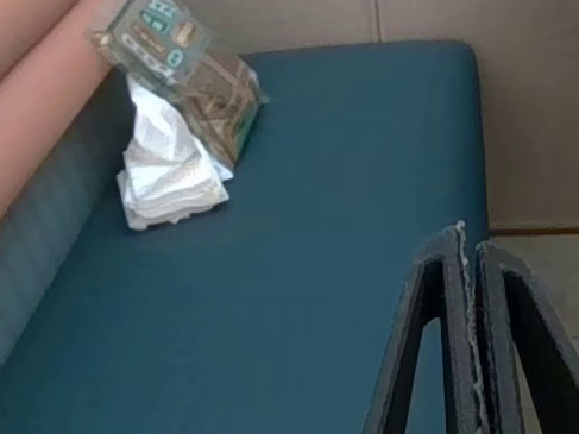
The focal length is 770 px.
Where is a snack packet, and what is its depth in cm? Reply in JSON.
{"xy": [181, 58], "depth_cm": 109.7}
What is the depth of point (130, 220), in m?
1.036
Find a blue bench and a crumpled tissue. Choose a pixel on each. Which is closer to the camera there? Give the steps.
Blue bench: at (165, 388), depth ~ 81.2 cm
Crumpled tissue: at (168, 165), depth ~ 105.1 cm
Compare the depths: 81.2 < 105.1
Answer: blue bench
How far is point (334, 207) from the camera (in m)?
1.043
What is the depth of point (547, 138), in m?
1.634
